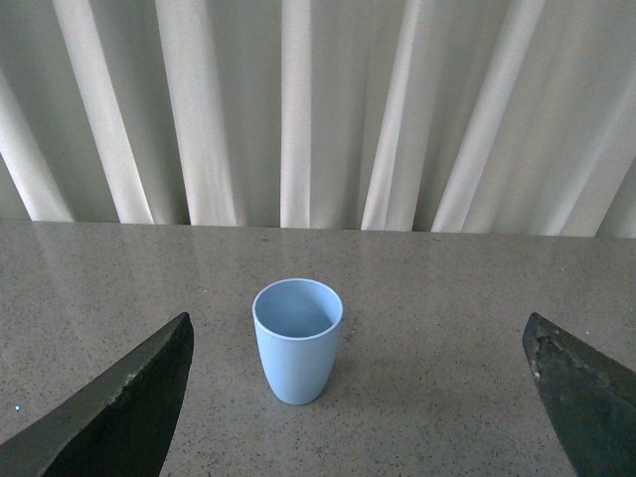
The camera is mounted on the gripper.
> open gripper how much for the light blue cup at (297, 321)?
approx. 6.7 centimetres
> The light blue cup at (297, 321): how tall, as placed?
approx. 10.6 centimetres
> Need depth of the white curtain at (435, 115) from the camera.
approx. 58.0 centimetres
